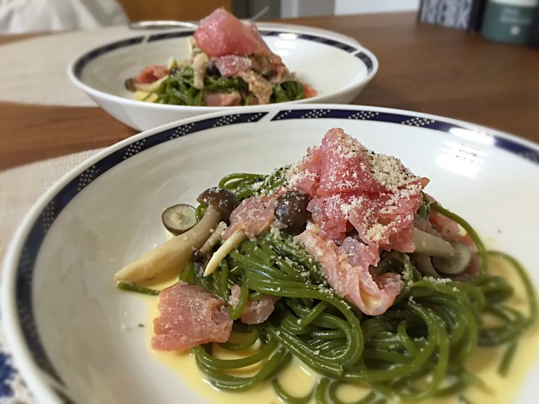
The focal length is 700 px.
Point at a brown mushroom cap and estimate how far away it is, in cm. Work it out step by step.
Position in the image: (219, 200)
Edges: (201, 193), (236, 207)
Apparent size = sqrt((236 - 201)**2 + (207 - 193)**2) = 38 px
Real size ~ 1.6 cm
Depth = focal length * real size / apparent size = 700 * 1.6 / 38 = 29.5 cm
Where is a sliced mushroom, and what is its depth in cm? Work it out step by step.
Position in the image: (182, 242)
Edges: (128, 281), (234, 197)
Apparent size = sqrt((234 - 128)**2 + (281 - 197)**2) = 135 px
Real size ~ 5.6 cm
Depth = focal length * real size / apparent size = 700 * 5.6 / 135 = 29.0 cm
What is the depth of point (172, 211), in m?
0.305
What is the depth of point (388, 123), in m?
0.332
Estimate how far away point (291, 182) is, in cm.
27.9
